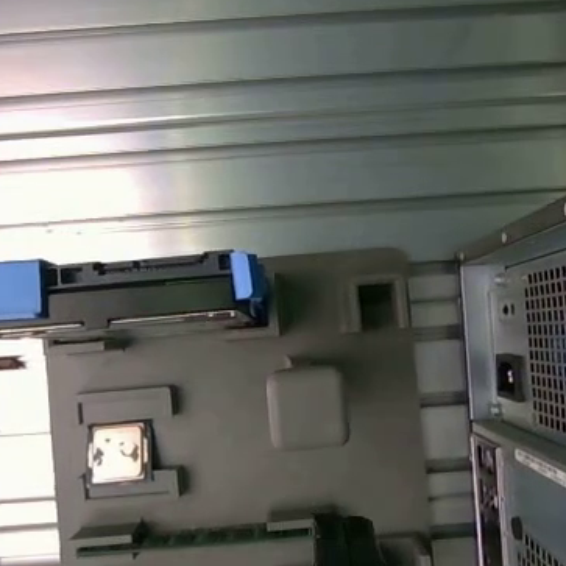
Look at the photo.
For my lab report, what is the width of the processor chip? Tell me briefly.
The processor chip: about 0.033 m.

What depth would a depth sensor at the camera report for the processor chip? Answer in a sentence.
The depth is 0.353 m.

